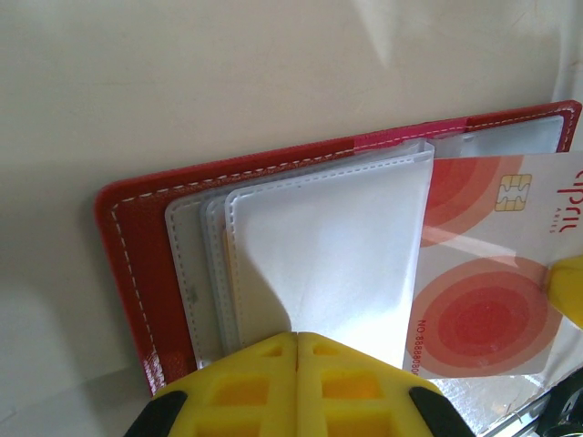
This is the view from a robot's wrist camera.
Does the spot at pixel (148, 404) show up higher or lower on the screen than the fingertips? lower
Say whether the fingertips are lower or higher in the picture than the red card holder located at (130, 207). lower
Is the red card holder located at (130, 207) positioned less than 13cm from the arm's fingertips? yes
